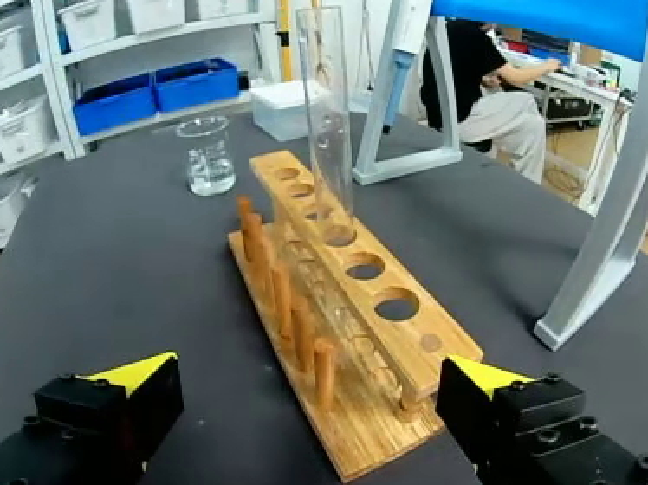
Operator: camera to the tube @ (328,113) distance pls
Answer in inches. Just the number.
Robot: 6.4
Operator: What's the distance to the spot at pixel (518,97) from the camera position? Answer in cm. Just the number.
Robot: 145.9
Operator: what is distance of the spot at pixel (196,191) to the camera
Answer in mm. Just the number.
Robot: 430
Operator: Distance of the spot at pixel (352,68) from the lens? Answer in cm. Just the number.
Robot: 246.8
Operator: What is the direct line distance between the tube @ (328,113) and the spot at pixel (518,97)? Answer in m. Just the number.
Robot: 1.709
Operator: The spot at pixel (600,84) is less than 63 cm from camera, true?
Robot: No
